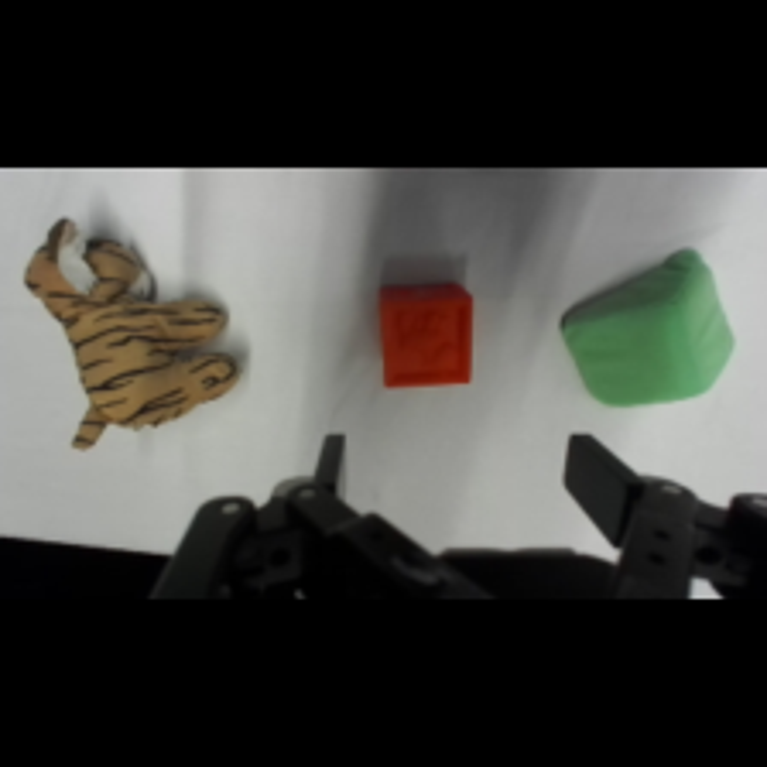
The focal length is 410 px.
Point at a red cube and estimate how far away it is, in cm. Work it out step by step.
Position in the image: (426, 333)
Endpoints: (381, 335), (470, 335)
Apparent size = 470 − 381 = 89 px
True size ≈ 5.6 cm
Depth = focal length × true size ÷ apparent size = 410 × 5.6 ÷ 89 = 25.8 cm
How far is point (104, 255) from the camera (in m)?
0.26
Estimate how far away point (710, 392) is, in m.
0.33
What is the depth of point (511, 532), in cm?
37.9
